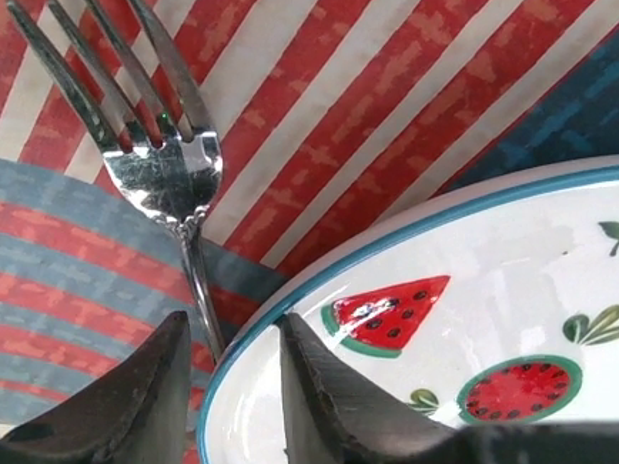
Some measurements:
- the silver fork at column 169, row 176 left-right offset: Left 14 mm
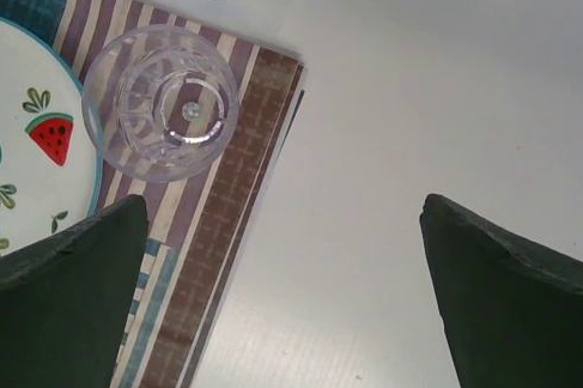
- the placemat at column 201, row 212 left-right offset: Left 61 mm
